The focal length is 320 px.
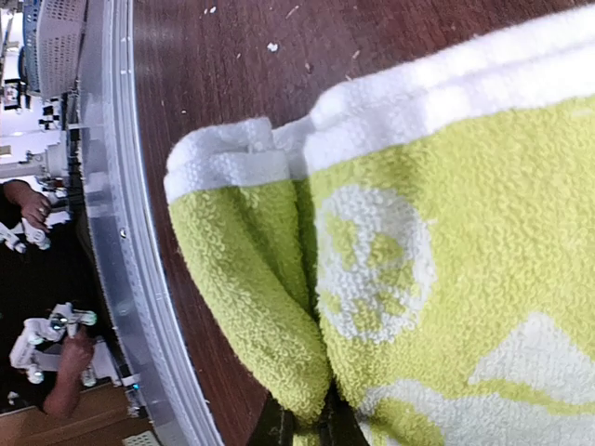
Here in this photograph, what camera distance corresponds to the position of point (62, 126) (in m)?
0.74

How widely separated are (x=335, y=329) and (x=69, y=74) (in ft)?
2.83

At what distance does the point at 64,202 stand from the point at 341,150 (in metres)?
1.05

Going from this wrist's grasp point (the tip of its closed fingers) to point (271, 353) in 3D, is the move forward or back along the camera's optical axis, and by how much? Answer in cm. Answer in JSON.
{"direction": "back", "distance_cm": 2.3}

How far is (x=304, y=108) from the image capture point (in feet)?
0.28

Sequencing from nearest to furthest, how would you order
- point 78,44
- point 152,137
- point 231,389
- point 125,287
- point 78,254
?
point 231,389, point 152,137, point 125,287, point 78,44, point 78,254

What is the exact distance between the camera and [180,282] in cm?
18.3

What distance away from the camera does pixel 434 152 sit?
0.05 metres

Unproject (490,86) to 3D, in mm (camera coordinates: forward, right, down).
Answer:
(41, 30, -21)

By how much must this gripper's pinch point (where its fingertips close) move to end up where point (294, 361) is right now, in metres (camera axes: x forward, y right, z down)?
(-0.023, -0.003, -0.022)

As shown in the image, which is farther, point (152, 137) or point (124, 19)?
point (124, 19)

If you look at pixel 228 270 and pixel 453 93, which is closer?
pixel 453 93

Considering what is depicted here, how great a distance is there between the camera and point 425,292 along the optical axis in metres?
0.06

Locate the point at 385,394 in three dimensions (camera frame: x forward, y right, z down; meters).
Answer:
(0.064, 0.019, 0.040)

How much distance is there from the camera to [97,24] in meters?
0.34

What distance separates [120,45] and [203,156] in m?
0.27

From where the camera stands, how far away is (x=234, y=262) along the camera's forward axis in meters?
0.07

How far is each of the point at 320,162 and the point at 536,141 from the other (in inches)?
1.57

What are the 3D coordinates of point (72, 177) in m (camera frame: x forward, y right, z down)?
(0.771, -0.690, -0.130)

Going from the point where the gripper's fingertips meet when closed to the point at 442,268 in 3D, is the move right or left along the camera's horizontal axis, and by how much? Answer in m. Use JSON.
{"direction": "right", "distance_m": 0.024}

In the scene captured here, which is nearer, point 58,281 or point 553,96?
point 553,96

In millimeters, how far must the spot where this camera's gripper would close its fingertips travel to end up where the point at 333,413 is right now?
25

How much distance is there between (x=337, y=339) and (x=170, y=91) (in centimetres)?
15.1

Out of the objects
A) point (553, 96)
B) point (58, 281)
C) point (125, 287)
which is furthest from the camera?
point (58, 281)

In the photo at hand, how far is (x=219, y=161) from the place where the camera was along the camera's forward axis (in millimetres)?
71

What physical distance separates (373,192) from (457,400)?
0.153 ft

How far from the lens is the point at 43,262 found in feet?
2.12
